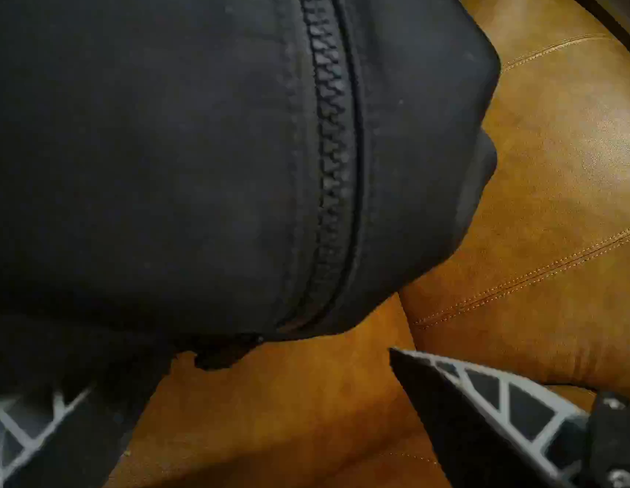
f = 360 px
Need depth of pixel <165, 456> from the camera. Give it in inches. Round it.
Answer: Estimated at 8 inches.
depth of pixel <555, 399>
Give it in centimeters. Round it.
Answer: The depth is 7 centimeters.
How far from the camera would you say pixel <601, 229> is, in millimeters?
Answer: That's 399 millimeters.
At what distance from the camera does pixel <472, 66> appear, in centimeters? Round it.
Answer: It's about 9 centimeters away.
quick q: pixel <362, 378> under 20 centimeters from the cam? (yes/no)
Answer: No
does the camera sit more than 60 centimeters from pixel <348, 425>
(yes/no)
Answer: No
